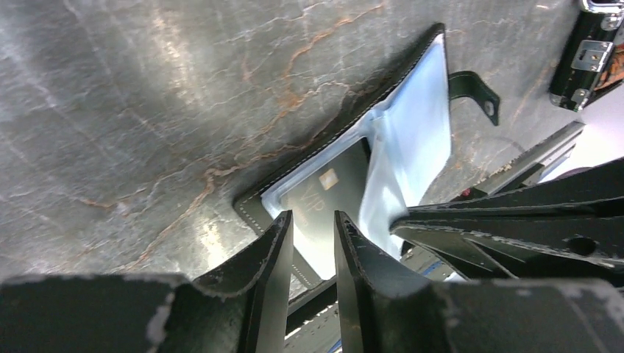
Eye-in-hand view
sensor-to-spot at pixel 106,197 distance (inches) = 4.3
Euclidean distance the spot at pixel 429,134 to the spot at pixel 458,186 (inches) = 5.4
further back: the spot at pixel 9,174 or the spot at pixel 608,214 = spot at pixel 608,214
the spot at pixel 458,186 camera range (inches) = 12.5
